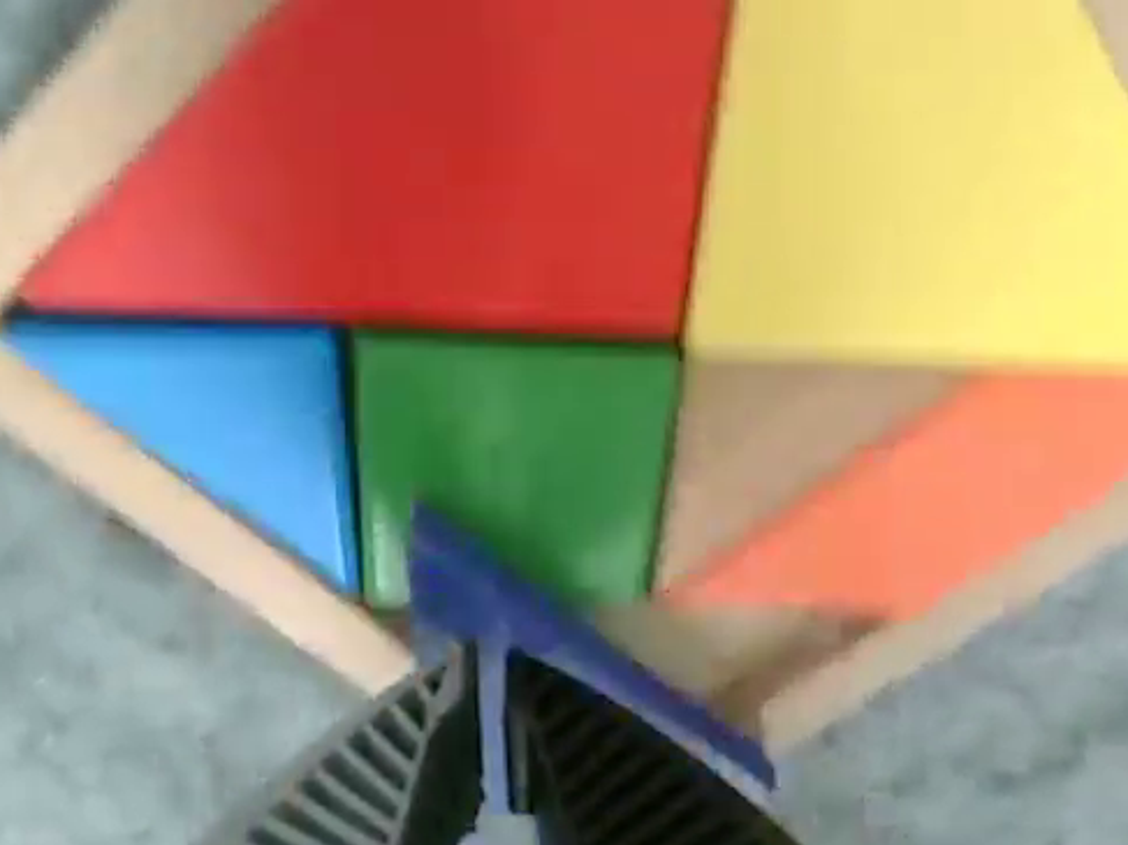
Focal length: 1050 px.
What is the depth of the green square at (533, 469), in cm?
12.1
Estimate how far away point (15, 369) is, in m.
0.115
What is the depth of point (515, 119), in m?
0.100
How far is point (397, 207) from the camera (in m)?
0.105
